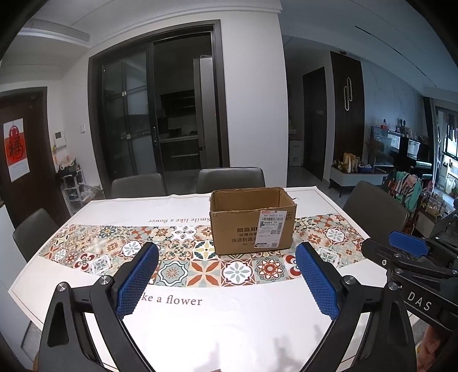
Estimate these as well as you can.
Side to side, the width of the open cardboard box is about 0.231 m.
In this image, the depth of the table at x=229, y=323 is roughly 0.305 m.
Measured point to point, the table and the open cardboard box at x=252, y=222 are 0.263 m apart.
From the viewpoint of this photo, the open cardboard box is 0.458 m away.
